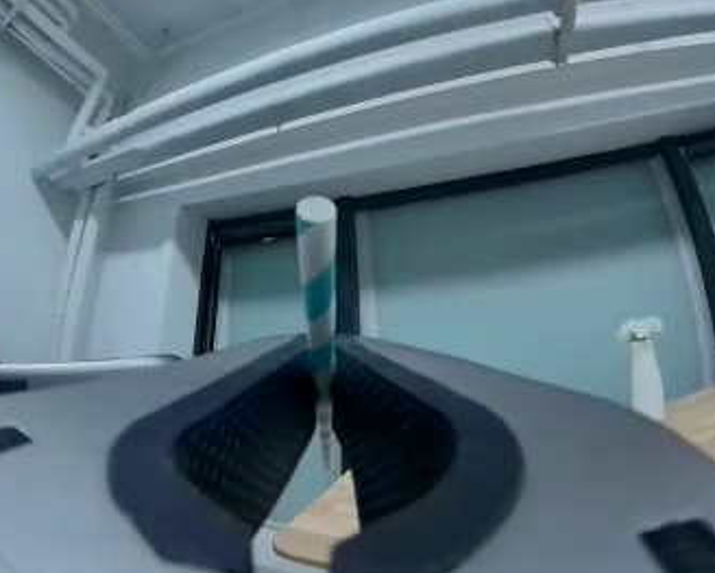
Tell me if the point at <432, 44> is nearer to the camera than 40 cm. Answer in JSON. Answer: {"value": false}
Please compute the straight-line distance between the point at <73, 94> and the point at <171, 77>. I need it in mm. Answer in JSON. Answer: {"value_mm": 824}
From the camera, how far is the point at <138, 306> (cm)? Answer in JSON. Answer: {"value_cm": 163.4}
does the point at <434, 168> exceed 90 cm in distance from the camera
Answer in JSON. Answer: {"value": true}
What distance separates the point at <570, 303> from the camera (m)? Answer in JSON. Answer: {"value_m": 1.315}
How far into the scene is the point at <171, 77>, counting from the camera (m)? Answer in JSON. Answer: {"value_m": 1.808}
